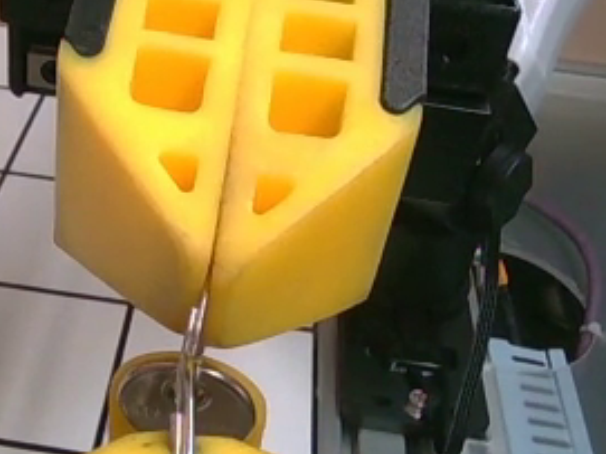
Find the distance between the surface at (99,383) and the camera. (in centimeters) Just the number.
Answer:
43.3
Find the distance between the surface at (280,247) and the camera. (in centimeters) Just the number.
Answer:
11.0
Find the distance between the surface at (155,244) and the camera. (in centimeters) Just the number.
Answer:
10.9
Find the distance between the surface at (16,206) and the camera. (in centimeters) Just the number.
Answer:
52.1
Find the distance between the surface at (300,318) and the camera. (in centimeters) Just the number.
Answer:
12.4
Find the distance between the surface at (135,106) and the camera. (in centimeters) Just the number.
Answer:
11.3
